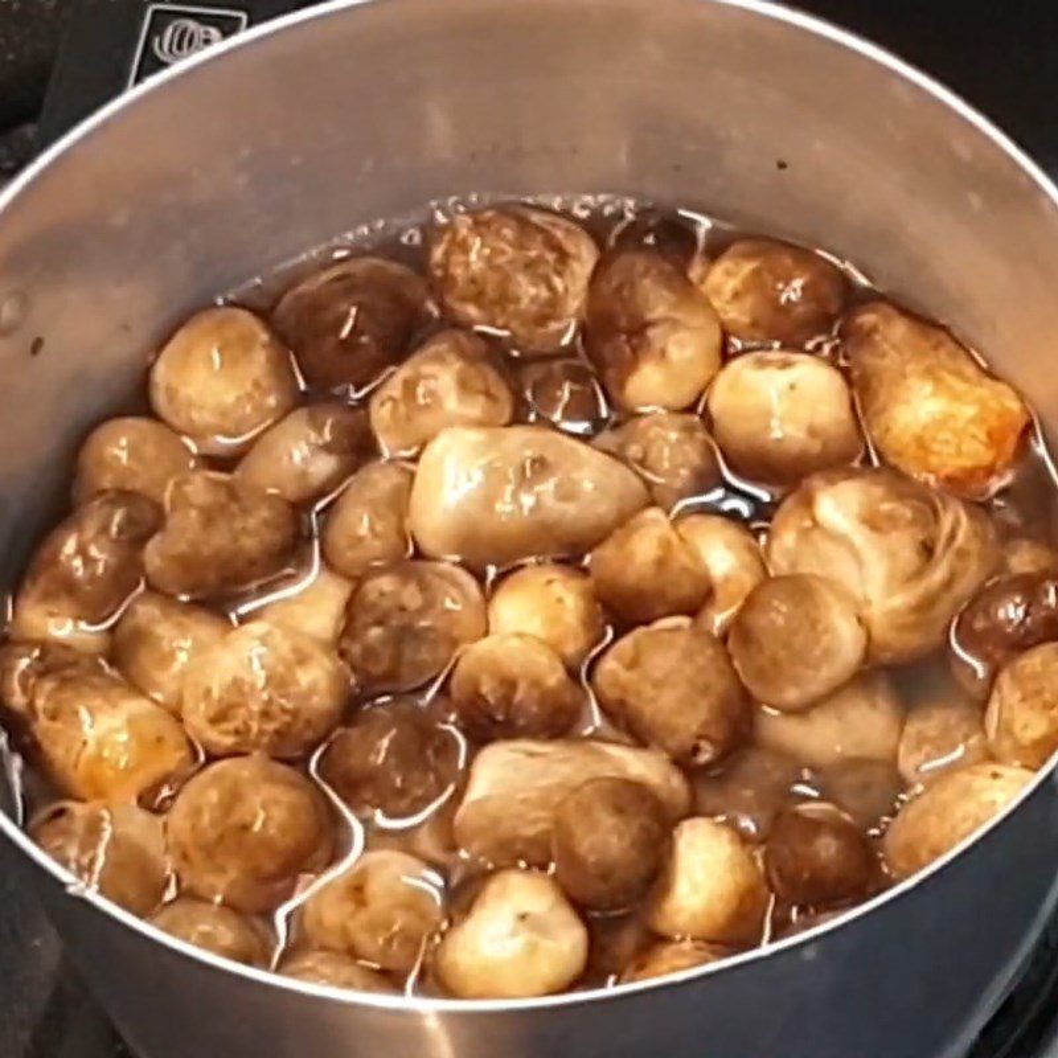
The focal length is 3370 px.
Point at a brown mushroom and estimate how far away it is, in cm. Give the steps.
Location: (517, 495)
Edges: (411, 497), (644, 492)
Span in pixels = sqrt((644 - 411)^2 + (497 - 492)^2) = 233 px
True span ≈ 4.2 cm
Distance from the camera = focal length * true span / span in pixels = 3370 * 4.2 / 233 = 60.7 cm
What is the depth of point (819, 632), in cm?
58.6
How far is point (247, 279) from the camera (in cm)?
66.7
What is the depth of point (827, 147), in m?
0.635
